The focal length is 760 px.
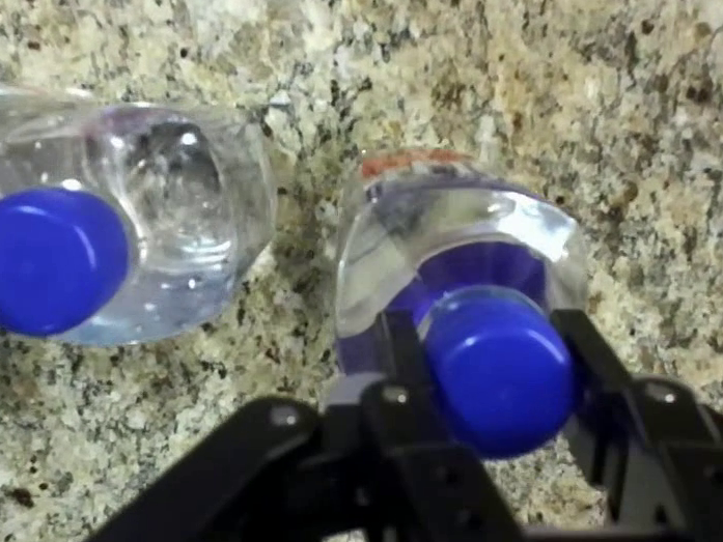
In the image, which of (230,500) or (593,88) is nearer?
(230,500)

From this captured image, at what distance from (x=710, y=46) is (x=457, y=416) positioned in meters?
0.24

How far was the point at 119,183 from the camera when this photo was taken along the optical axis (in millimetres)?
181

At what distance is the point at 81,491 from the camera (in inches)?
14.11

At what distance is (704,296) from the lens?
33.9cm

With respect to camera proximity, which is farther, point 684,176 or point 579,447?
point 684,176

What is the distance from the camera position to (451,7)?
31.5 centimetres

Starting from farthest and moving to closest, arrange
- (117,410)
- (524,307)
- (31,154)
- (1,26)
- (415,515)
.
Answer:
1. (117,410)
2. (1,26)
3. (31,154)
4. (524,307)
5. (415,515)

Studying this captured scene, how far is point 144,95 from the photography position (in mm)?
322

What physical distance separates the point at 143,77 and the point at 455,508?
0.899 ft

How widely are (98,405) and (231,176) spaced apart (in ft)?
0.59

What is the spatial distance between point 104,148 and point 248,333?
0.552ft

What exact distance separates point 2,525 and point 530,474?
0.835 ft

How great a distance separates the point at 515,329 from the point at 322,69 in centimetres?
20.2

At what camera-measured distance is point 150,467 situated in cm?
35.6

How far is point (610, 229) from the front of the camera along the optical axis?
0.33m

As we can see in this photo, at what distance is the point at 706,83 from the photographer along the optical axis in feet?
1.05

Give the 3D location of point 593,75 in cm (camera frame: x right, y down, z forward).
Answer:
(9.7, -8.2, 32.1)

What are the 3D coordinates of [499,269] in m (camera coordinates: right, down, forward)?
(0.032, 0.000, 0.179)

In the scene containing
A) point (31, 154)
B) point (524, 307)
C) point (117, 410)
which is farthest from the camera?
point (117, 410)

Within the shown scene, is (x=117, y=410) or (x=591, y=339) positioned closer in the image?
(x=591, y=339)

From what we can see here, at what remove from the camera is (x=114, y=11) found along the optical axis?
316mm

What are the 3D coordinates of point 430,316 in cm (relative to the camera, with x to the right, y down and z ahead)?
(1.5, 1.0, 16.6)
